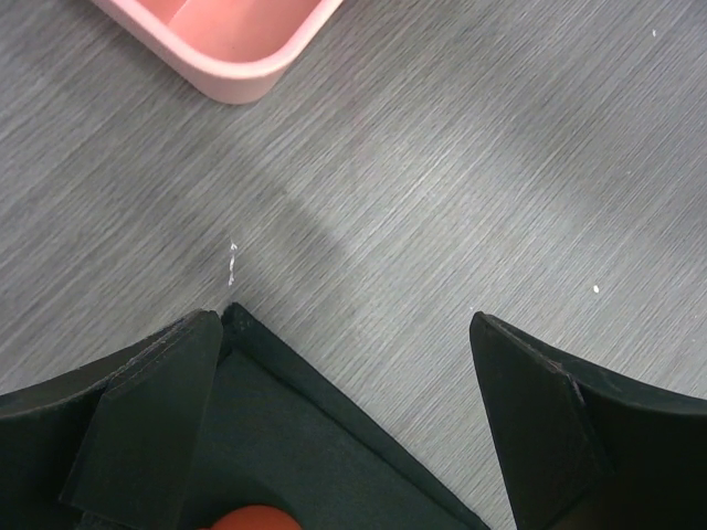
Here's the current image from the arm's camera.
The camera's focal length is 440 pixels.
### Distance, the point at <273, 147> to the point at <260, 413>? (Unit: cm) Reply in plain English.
The direct distance between the point at <273, 147> and the point at <260, 413> works out to 14.2 cm.

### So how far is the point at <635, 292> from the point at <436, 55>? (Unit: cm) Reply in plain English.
The straight-line distance between the point at <635, 292> and the point at <436, 55> is 21.5 cm.

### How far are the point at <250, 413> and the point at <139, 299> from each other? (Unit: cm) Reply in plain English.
The actual distance between the point at <250, 413> and the point at <139, 299> is close to 8.2 cm.

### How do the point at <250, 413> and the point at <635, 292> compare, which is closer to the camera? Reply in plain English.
Of the point at <250, 413> and the point at <635, 292>, the lower depth value goes to the point at <250, 413>.

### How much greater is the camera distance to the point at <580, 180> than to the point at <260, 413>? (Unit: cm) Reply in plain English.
Compared with the point at <260, 413>, the point at <580, 180> is farther from the lens by 5.4 cm.

